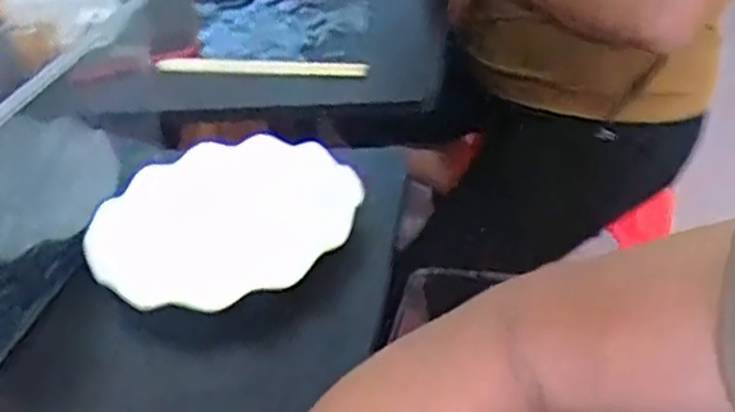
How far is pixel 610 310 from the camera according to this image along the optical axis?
1.065 ft

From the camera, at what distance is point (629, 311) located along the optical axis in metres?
0.323

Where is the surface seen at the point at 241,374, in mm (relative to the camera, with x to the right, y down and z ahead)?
(-81, 108, 473)

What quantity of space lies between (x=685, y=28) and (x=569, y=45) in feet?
0.569

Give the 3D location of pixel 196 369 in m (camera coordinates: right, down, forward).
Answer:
(-0.110, 0.105, 0.472)

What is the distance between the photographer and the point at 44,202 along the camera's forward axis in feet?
1.628

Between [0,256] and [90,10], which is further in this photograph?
[90,10]

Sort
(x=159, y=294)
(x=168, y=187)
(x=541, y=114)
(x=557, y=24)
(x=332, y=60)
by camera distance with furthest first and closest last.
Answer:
(x=541, y=114), (x=557, y=24), (x=332, y=60), (x=168, y=187), (x=159, y=294)

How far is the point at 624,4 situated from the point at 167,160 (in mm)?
540

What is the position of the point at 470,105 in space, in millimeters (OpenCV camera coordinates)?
(143, -140, 1023)

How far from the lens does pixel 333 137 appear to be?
0.749 m

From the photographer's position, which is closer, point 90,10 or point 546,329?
point 546,329

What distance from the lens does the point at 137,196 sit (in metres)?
0.571

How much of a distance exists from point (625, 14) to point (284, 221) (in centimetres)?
53.5

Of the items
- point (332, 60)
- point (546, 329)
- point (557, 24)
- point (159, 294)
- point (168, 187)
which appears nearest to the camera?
point (546, 329)

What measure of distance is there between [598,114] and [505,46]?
155 mm

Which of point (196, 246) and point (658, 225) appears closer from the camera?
point (196, 246)

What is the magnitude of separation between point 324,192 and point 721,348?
0.328 metres

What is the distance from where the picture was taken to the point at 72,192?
534 mm

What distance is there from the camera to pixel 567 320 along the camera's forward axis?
0.328m

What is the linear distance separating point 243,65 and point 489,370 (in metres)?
0.516

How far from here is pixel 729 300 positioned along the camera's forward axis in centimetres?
25.6

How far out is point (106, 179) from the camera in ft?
1.882
